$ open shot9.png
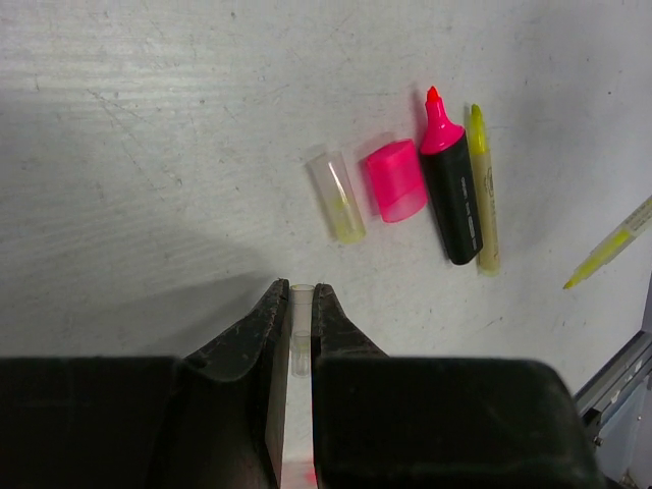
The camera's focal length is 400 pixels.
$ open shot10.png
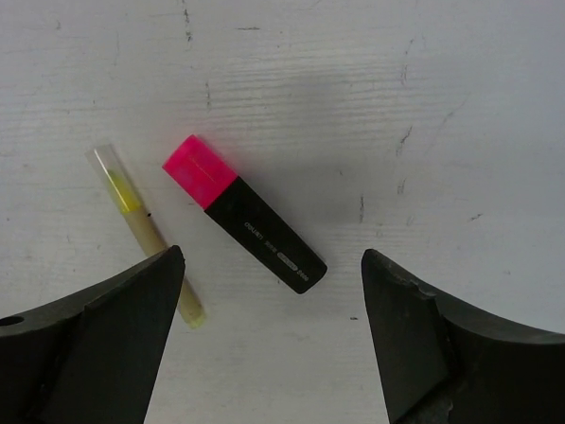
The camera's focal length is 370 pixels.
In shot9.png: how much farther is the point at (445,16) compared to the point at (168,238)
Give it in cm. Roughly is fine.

5 centimetres.

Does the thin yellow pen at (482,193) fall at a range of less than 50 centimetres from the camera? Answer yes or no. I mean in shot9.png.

Yes.

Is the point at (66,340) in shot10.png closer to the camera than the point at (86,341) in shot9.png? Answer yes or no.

Yes.

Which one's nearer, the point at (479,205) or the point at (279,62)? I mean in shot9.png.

The point at (279,62).

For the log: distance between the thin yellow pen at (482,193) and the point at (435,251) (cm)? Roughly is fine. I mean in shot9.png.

4 centimetres.

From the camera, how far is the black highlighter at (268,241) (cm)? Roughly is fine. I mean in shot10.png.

20 centimetres.

